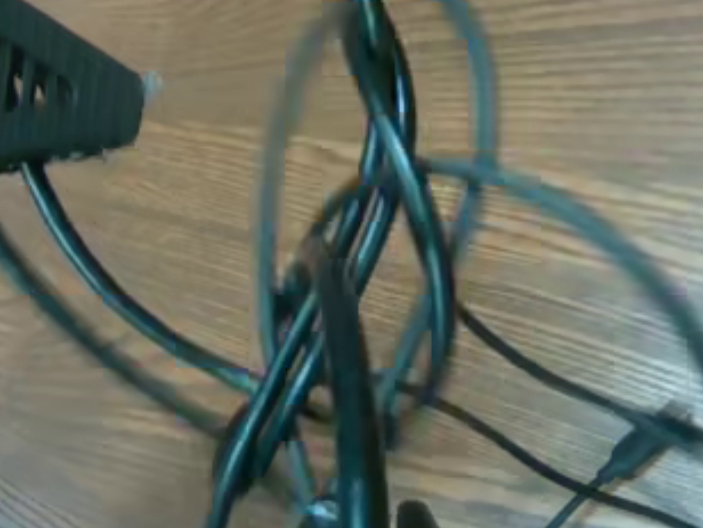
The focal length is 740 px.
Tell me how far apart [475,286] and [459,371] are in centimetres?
4.7

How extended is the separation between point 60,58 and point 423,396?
0.279 meters

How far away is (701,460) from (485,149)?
0.205 m

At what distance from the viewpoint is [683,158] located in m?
0.372

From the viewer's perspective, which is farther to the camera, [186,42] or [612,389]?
[186,42]

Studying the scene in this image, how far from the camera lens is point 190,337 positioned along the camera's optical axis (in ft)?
1.596

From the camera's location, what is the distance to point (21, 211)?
625 millimetres

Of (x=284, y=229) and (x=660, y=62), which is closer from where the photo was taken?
(x=660, y=62)

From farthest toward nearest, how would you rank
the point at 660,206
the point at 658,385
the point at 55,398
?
the point at 55,398 → the point at 660,206 → the point at 658,385

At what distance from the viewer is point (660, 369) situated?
0.340 m

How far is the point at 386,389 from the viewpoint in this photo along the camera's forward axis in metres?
0.404

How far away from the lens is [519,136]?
42.3 centimetres

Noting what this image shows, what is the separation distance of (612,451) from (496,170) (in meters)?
0.169

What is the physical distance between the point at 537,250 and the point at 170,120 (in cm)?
32.2

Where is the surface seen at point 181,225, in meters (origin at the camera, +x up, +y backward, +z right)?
(0.027, -0.529, -0.119)

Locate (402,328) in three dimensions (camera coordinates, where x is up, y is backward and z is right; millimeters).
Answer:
(-36, -413, 29)

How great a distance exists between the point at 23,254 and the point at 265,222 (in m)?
0.232

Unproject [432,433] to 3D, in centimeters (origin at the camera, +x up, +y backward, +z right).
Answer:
(-8.7, -38.3, 4.2)

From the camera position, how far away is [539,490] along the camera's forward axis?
1.135ft

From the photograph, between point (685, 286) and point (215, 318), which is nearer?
point (685, 286)

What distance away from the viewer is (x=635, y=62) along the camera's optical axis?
405 millimetres

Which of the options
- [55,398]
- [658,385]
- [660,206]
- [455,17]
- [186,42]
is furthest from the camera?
[186,42]

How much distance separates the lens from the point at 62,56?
158 mm
